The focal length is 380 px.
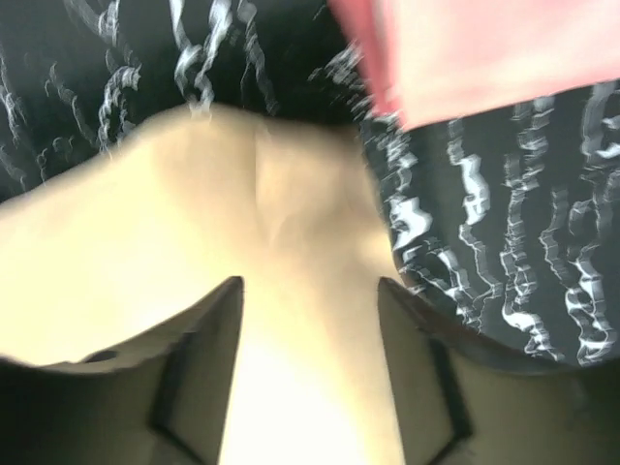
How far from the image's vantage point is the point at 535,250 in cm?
30.6

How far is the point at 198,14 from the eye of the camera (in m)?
0.24

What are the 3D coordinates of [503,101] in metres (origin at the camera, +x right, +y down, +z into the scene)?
(0.103, -0.074, 0.205)

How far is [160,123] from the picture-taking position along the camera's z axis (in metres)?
0.27

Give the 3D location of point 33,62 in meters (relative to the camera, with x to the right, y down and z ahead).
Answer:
(-0.187, -0.116, 0.250)

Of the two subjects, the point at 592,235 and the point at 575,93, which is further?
the point at 592,235

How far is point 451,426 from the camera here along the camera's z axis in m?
0.07

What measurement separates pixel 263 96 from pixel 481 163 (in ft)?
0.55

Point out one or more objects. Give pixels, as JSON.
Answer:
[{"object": "tan cloth", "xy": [145, 223]}]

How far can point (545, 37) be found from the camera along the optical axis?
180 millimetres

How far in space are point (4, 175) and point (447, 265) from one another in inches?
13.44

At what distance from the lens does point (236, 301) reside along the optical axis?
136 mm

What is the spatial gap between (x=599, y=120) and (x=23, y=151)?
0.42 meters

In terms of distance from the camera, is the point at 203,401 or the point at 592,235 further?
the point at 592,235

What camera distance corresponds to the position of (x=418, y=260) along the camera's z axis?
305 mm

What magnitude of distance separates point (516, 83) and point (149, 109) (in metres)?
0.23

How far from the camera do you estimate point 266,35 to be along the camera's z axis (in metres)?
0.25

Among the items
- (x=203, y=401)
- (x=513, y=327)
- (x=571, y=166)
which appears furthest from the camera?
(x=513, y=327)
